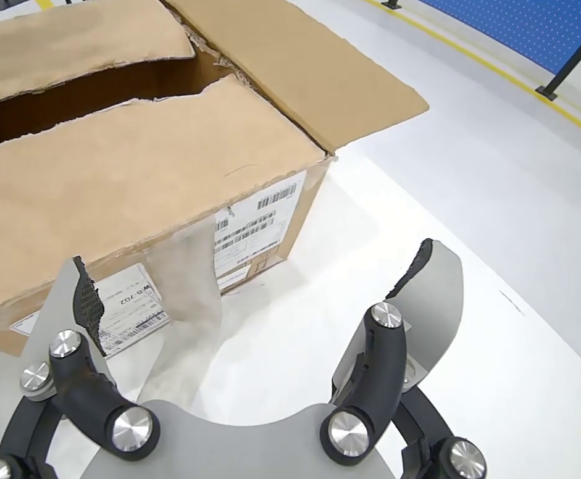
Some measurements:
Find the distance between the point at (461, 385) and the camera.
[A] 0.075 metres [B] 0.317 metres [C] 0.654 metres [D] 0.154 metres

B

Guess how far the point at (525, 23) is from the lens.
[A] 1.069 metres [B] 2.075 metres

B

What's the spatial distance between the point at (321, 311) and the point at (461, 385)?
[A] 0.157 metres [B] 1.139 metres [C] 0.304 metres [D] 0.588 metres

A

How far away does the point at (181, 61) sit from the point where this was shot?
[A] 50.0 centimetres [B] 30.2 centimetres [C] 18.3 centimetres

B

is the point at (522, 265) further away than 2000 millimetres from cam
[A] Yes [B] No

B

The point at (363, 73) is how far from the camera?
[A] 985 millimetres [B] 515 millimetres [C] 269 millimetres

C

